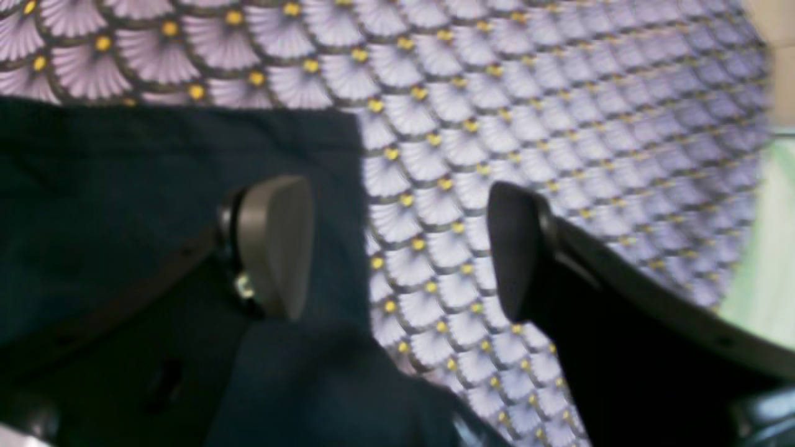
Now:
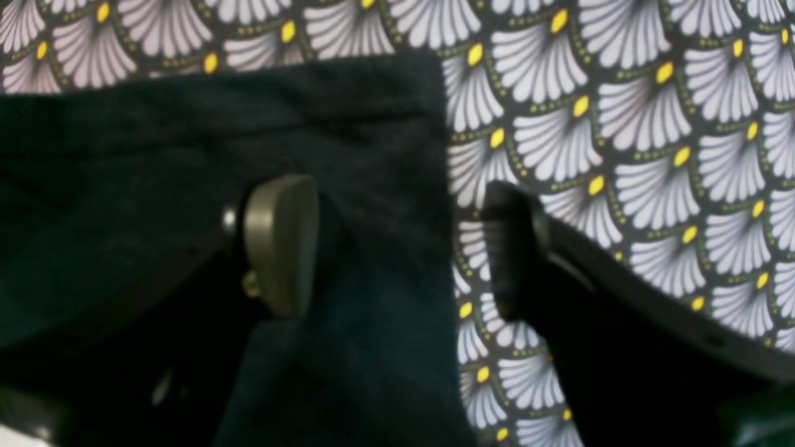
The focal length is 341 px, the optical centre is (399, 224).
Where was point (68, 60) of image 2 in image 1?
[66, 75]
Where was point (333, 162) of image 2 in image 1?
[286, 166]
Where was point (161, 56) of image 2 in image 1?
[155, 82]
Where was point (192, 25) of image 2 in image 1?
[183, 65]
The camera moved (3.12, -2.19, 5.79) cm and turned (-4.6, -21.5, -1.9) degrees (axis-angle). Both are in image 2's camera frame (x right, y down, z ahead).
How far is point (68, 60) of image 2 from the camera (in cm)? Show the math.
Match in image 1: (66, 75)
Lens distortion: small
Corrected for the turn = (66, 75) rotated by (4.6, 21.5, 1.9) degrees = (253, 73)
Shift in x = 253 - 68 = 185 px
Pixels from centre = 253 - 399 = -146 px
Depth = (focal length * move right - pixels from centre * move ahead) / shift = (341 * 3.12 - (-146) * 5.79) / 185 = (1063.92 - (-845.34)) / 185 = 1909.26 / 185 = 10.3 cm
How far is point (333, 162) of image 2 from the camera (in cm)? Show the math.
Match in image 1: (286, 166)
Lens distortion: small
Corrected for the turn = (286, 166) rotated by (4.6, 21.5, 1.9) degrees = (420, 139)
Shift in x = 420 - 333 = 87 px
Pixels from centre = 420 - 399 = 21 px
Depth = (focal length * move right - pixels from centre * move ahead) / shift = (341 * 3.12 - 21 * 5.79) / 87 = (1063.92 - 121.59) / 87 = 942.33 / 87 = 10.8 cm
